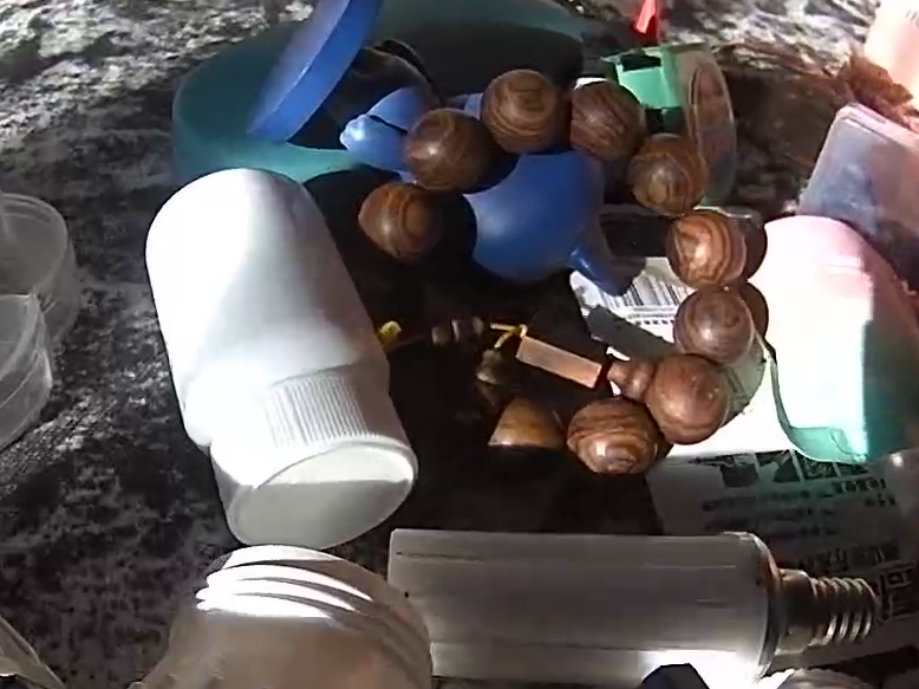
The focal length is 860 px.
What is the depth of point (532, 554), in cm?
14.8
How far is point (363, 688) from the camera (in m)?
0.112
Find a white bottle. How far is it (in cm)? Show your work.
Pixel: (276, 362)
Edge pixels: (180, 400), (367, 318)
Size in the image = sqrt((367 - 180)**2 + (400 - 318)**2) = 204 px
Physical size ~ 4.0 cm
Depth = focal length * physical size / size in the image = 860 * 4.0 / 204 = 16.9 cm
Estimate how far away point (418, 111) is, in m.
0.197
